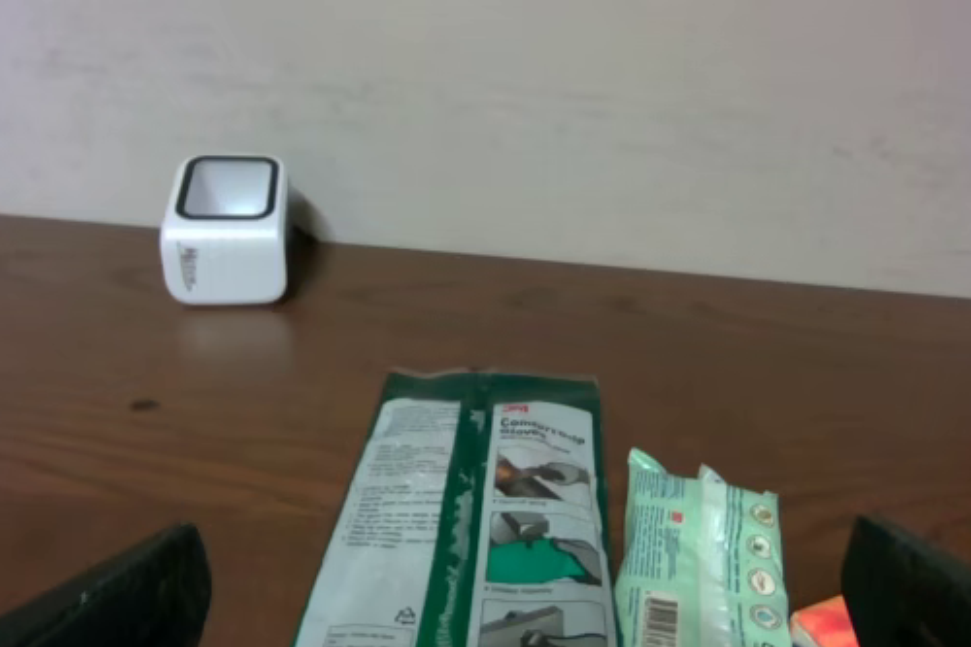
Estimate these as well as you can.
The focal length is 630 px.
(1) Give me the width of the white barcode scanner at pixel (226, 220), please. Answer in meters. Answer in a sentence.
Solution: The white barcode scanner at pixel (226, 220) has a width of 0.089 m.
(2) How far off is the white barcode scanner at pixel (226, 220) from whoever took this picture? Answer in meters. Answer in a sentence.
Solution: The range from the camera to the white barcode scanner at pixel (226, 220) is 0.468 m.
(3) What's the range from the camera to the pale green packet at pixel (702, 585)? Answer in meters. Answer in a sentence.
Solution: Seen from the camera, the pale green packet at pixel (702, 585) lies at a depth of 0.279 m.
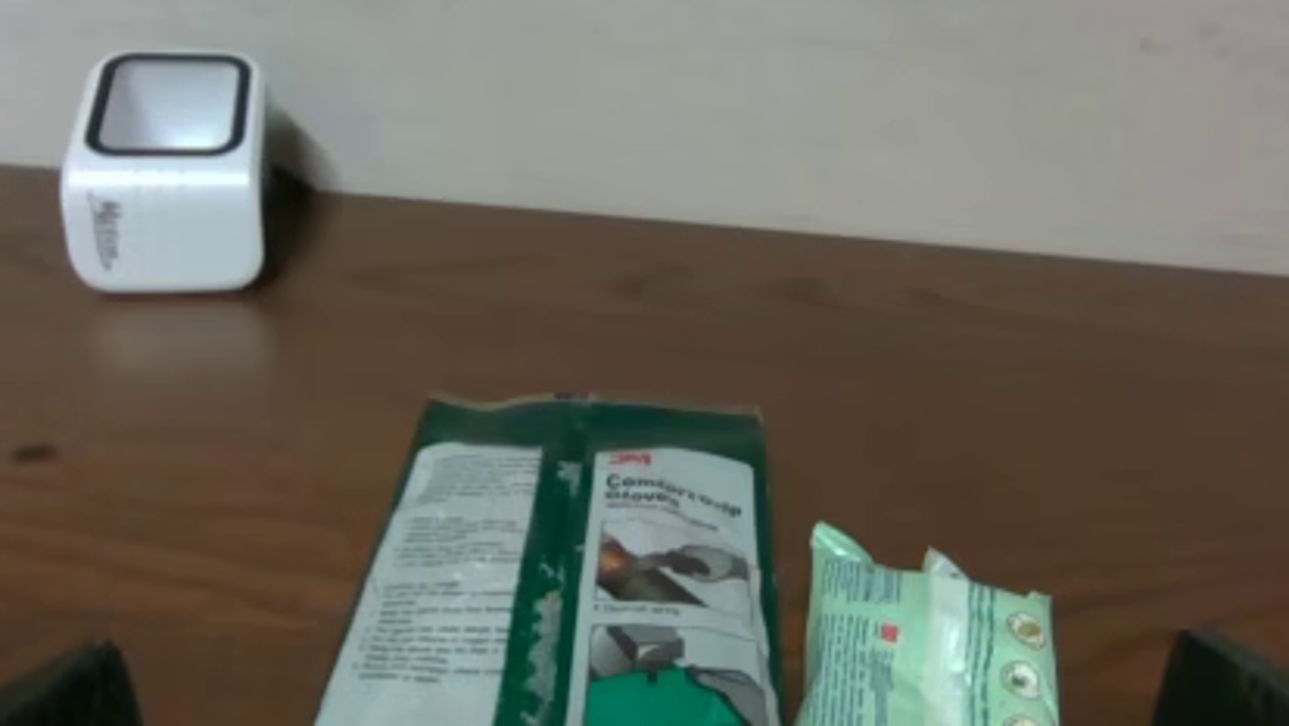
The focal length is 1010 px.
(4) How far off is the white barcode scanner at pixel (166, 151) from whoever took this picture? Answer in meters. Answer in a sentence.
Solution: The range from the camera to the white barcode scanner at pixel (166, 151) is 0.470 m.
